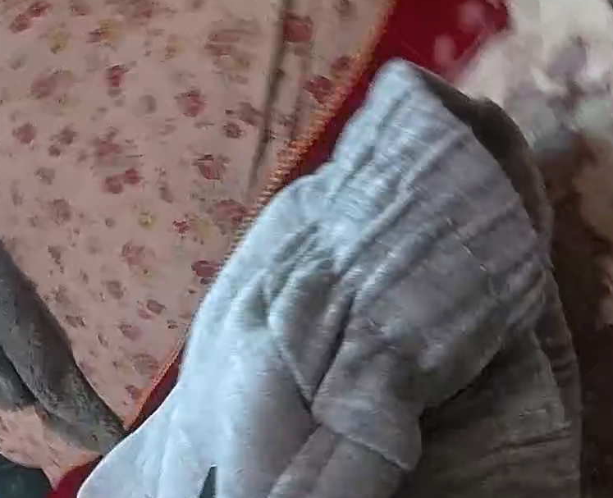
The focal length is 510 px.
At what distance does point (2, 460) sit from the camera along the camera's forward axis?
1141 millimetres

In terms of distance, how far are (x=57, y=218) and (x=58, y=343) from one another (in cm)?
22.3

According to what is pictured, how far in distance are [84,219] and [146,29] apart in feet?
0.761

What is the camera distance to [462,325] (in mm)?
85

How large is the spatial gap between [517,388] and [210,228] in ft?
1.369

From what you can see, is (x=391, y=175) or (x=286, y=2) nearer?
(x=391, y=175)

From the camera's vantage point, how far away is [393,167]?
103 millimetres

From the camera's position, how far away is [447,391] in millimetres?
85

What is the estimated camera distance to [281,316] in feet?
0.300

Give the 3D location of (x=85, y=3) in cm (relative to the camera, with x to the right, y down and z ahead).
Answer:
(-21.5, -25.8, 43.1)

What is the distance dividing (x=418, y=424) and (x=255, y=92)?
365mm

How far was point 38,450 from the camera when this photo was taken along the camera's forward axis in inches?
35.40

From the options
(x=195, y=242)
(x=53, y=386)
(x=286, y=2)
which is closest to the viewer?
(x=286, y=2)

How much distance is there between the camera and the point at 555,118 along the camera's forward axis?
0.165m

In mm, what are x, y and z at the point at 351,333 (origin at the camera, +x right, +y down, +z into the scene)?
(8, 15, 88)

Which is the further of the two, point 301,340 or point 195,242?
point 195,242

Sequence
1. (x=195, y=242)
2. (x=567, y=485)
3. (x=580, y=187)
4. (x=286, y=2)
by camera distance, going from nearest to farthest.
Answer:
(x=567, y=485), (x=580, y=187), (x=286, y=2), (x=195, y=242)

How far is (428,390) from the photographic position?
3.31 inches

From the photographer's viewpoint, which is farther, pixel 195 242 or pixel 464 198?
pixel 195 242

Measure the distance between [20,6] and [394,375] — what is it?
55.4cm

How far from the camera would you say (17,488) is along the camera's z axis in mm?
1097

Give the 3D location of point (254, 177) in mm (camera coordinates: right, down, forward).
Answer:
(-45, -64, 442)

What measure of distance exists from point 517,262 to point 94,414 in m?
0.733
